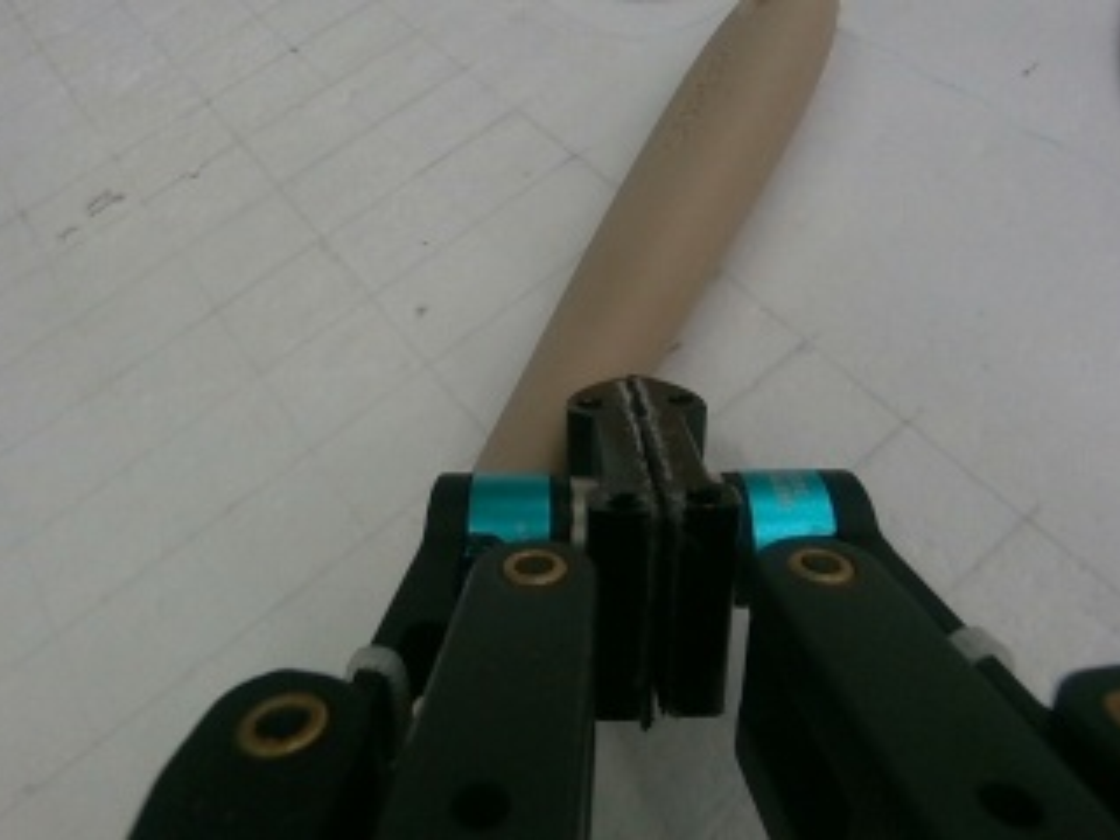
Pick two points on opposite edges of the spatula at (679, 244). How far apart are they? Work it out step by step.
Actual size: about 1.7 cm
Edge pixels: (609, 206), (719, 267)
Size in the image = sqrt((719 - 609)^2 + (267 - 206)^2) = 126 px
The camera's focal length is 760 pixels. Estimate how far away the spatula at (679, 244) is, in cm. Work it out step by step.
Depth = focal length * actual size / size in the image = 760 * 1.7 / 126 = 10.3 cm
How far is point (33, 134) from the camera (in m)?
0.18
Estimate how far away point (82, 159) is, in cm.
17.2
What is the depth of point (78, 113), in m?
0.18
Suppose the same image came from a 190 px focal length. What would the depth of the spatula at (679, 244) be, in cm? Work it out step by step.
Depth = focal length * actual size / size in the image = 190 * 1.7 / 126 = 2.6 cm
